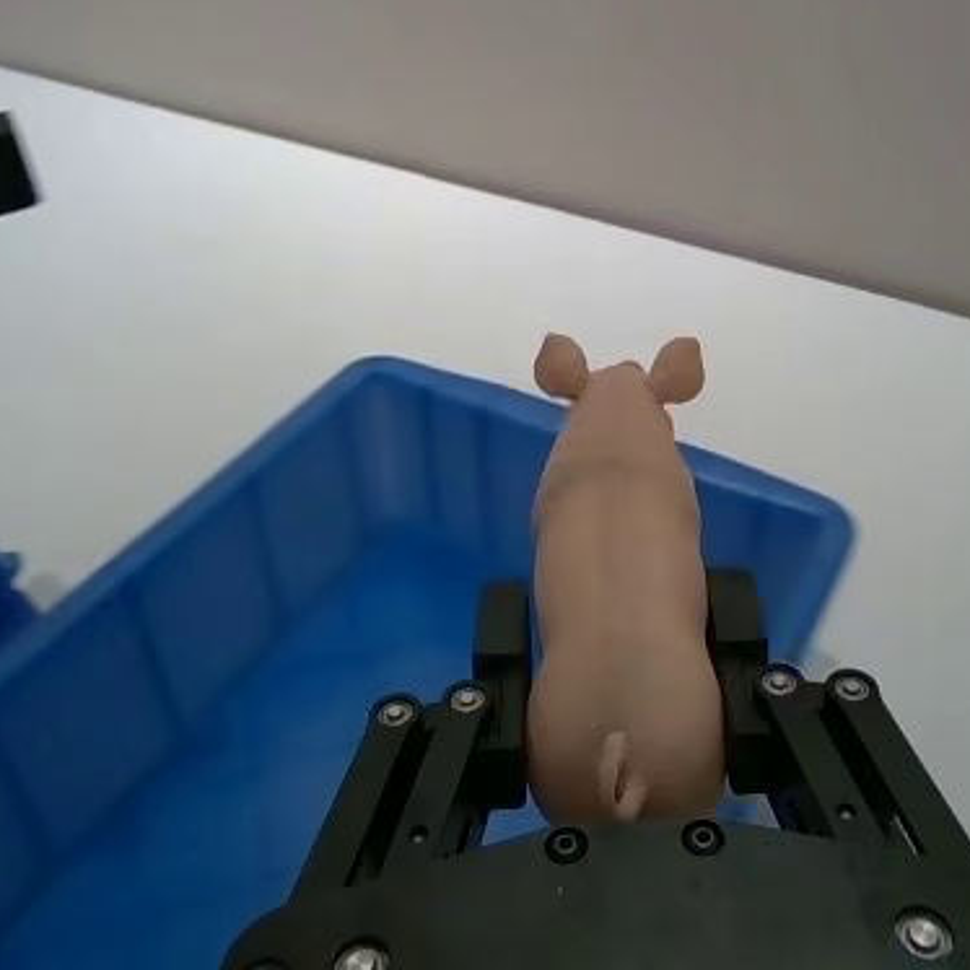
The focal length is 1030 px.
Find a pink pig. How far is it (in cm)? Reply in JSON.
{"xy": [623, 709], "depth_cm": 14.4}
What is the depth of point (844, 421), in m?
0.450
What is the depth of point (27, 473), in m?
0.419
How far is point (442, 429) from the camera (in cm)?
35.2
